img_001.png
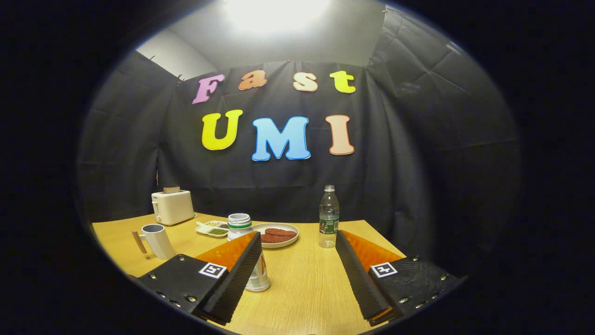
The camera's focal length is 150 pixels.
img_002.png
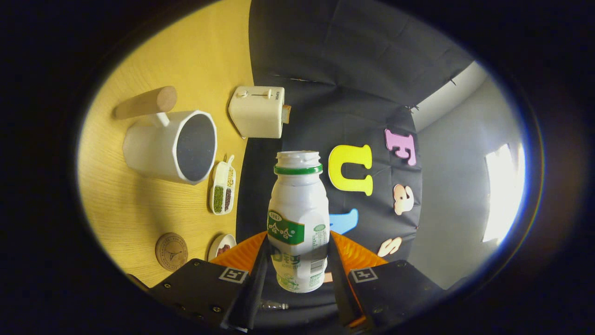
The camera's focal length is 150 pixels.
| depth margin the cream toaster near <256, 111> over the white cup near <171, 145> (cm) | 37.1 |
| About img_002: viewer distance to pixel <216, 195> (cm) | 40.7 |
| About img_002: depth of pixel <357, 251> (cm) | 9.9 |
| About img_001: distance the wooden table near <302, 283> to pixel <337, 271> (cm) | 9.4 |
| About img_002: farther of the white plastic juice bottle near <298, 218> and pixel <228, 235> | pixel <228, 235> |
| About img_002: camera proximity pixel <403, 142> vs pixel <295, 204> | pixel <295, 204> |
